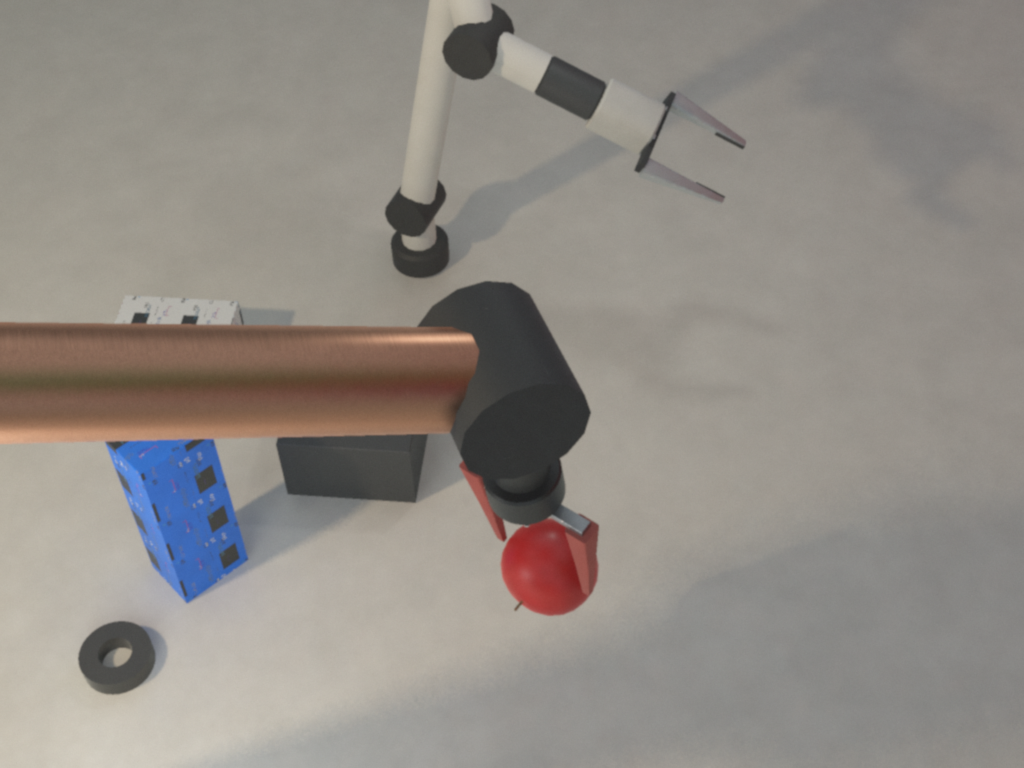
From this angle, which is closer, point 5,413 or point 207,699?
point 5,413

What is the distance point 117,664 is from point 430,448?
1.270 feet

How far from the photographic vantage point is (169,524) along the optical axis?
1.315 metres

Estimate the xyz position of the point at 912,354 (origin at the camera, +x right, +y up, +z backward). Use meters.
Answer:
(0.448, 0.033, -1.598)

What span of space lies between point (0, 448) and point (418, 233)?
1.691ft

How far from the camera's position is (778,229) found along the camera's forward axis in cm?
173.6

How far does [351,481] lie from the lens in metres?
1.461

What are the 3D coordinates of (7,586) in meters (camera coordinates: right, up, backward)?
(-0.503, -0.202, -1.424)

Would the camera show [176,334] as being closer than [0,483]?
Yes

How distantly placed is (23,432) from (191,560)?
564 mm

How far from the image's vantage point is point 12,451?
5.042 ft

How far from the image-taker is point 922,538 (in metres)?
1.436

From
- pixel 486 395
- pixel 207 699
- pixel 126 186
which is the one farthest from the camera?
pixel 126 186

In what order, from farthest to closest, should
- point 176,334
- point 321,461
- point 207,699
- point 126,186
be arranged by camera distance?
point 126,186
point 321,461
point 207,699
point 176,334

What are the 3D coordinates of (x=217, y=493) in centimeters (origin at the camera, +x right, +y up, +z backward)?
(-27.6, -10.3, -134.0)

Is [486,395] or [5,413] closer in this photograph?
[5,413]

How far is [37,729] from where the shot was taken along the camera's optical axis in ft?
4.330

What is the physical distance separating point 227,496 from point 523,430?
498 millimetres

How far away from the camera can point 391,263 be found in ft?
5.619

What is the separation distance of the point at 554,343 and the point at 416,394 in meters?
0.110

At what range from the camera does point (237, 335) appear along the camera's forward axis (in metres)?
0.879

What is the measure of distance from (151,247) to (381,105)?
0.377 metres

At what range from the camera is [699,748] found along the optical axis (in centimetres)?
129.2
